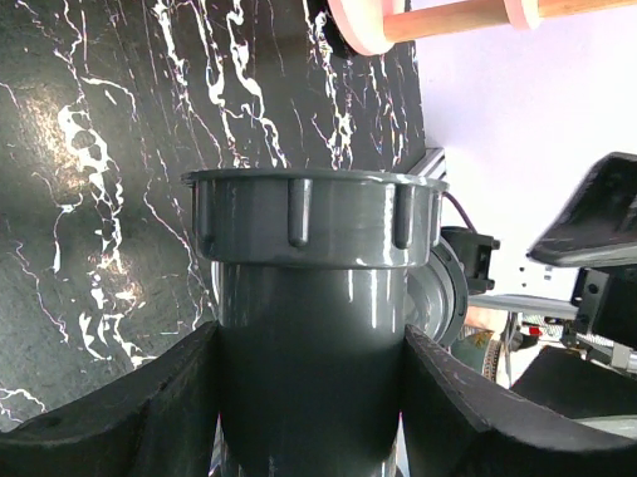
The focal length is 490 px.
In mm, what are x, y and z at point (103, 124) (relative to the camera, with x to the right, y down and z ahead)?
(-137, -73, 315)

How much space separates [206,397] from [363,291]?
47 mm

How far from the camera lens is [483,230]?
0.936 meters

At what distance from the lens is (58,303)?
294 mm

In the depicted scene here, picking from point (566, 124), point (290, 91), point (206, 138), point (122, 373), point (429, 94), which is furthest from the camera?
point (429, 94)

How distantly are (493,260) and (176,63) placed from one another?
15.60 inches

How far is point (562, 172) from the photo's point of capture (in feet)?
2.635

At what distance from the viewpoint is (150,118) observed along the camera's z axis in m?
0.346

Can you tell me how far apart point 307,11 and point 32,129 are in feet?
1.034

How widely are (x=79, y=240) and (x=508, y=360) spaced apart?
0.906 metres

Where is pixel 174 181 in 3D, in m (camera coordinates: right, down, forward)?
(-0.108, -0.042, 0.367)

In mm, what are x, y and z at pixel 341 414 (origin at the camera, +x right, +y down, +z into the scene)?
(5, 41, 111)

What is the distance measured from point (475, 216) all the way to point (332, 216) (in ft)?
2.851

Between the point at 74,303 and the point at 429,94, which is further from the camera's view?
the point at 429,94

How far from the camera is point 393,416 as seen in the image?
123mm

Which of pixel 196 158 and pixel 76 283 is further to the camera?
pixel 196 158

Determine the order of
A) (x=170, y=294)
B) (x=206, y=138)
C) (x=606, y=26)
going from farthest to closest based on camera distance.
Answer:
(x=606, y=26) > (x=206, y=138) > (x=170, y=294)

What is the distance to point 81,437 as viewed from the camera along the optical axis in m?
0.058

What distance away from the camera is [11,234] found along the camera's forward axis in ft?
0.884

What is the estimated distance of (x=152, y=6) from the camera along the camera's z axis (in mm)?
343

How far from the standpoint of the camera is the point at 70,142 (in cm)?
29.7

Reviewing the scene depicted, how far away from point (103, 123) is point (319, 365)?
268 mm

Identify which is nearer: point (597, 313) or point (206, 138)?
point (597, 313)
